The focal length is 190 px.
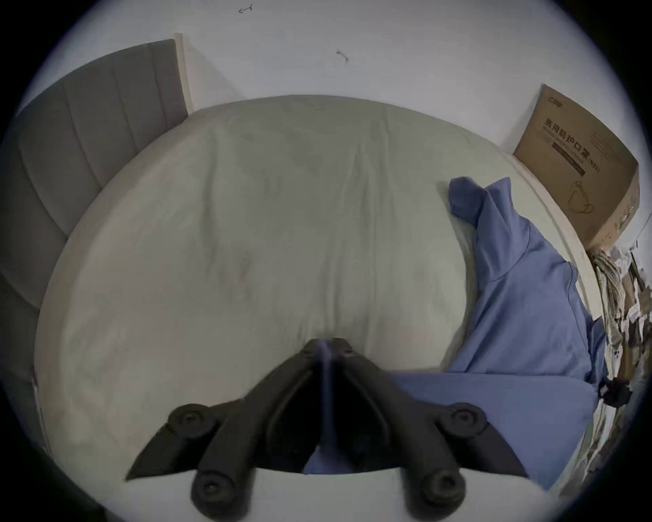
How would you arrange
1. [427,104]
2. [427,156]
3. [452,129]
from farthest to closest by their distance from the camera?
[427,104]
[452,129]
[427,156]

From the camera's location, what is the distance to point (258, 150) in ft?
0.75

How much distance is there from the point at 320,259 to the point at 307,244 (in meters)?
0.02

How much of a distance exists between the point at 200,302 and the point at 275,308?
2.11 inches

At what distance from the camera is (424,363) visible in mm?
100

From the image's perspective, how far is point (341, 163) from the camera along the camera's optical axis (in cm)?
21.3

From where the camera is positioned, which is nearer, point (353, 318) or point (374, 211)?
point (353, 318)

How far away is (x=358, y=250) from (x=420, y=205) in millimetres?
98

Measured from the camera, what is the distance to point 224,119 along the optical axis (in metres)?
0.34

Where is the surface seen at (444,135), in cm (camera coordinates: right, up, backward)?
(31.7, 34.0, -38.0)

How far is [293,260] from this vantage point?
13.4 cm

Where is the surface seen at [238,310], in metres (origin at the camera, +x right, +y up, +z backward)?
(-0.055, -0.030, -0.111)

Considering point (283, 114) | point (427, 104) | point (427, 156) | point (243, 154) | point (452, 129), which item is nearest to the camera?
point (243, 154)

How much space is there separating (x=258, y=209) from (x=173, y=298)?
10.3 centimetres

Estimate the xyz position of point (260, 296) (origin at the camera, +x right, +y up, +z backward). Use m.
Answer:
(-0.042, -0.022, -0.118)

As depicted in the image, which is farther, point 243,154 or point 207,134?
point 207,134

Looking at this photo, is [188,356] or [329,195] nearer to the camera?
[188,356]

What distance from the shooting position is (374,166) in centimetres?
21.7

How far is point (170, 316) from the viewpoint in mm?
102

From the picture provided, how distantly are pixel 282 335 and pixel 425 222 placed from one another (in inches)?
6.19

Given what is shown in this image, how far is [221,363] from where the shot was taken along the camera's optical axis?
3.64 inches

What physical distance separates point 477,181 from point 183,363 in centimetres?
42.7

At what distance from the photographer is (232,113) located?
1.238ft
